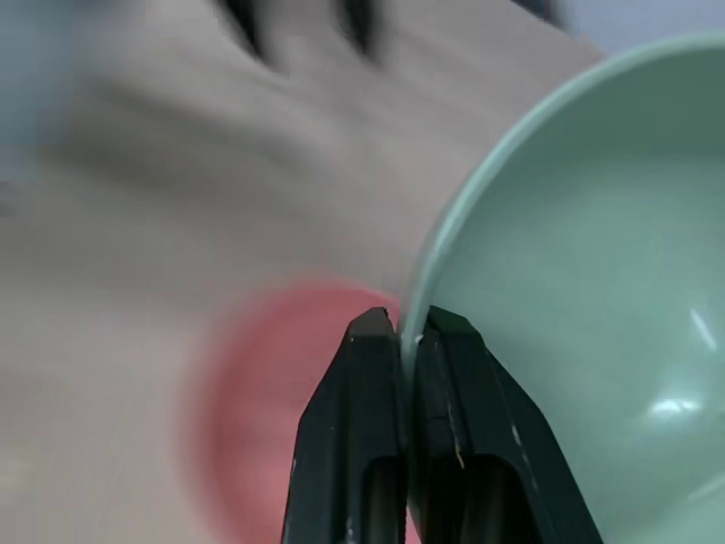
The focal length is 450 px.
[INFO] distance from camera to the point at 578,280: 0.11 m
[INFO] the point at 591,321 or the point at 493,432 nearer camera: The point at 493,432
[INFO] depth at the point at 579,198: 0.11 m
[INFO] the point at 506,409 depth from viewpoint: 0.06 m
[INFO] distance between the point at 229,449 and the point at 493,432: 0.19 m
